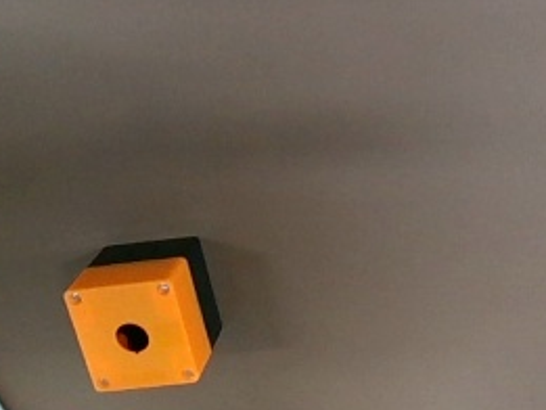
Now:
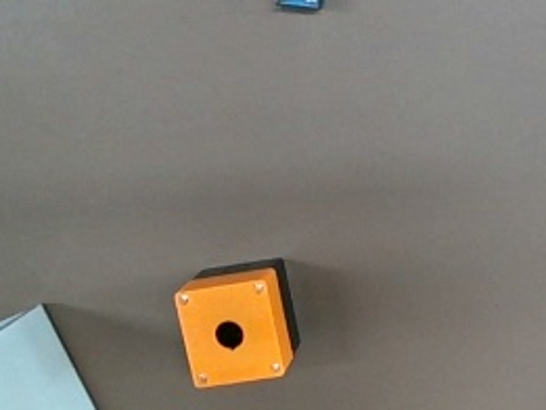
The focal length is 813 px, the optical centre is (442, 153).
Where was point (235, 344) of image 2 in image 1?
[139, 347]
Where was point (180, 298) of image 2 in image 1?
[71, 296]
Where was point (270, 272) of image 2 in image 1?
[180, 264]
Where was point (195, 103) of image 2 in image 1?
[81, 54]
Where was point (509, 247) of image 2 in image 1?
[464, 232]
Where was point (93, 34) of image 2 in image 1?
out of view
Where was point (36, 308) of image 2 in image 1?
out of view
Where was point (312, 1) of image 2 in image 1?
out of view
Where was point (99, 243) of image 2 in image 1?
out of view
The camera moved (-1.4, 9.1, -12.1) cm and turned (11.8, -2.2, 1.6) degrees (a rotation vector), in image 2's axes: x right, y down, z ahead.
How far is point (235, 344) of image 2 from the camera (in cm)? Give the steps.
In image 1: (139, 347)
Lens distortion: small
Corrected for the turn = (139, 347) rotated by (-11.8, 2.2, -1.6) degrees = (161, 541)
Disparity in y = 541 - 344 = 197 px
Pixels from centre = 541 - 153 = 388 px
Depth = (focal length * move down - pixels from centre * move ahead) / disparity = (813 * 9.1 - 388 * (-12.1)) / 197 = (7398.3 - (-4694.8)) / 197 = 12093.1 / 197 = 61.4 cm
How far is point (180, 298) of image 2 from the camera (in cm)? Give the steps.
In image 1: (71, 296)
Lens distortion: small
Corrected for the turn = (71, 296) rotated by (-11.8, 2.2, -1.6) degrees = (94, 484)
Disparity in y = 484 - 298 = 186 px
Pixels from centre = 484 - 153 = 331 px
Depth = (focal length * move down - pixels from centre * move ahead) / disparity = (813 * 9.1 - 331 * (-12.1)) / 186 = (7398.3 - (-4005.1)) / 186 = 11403.4 / 186 = 61.3 cm
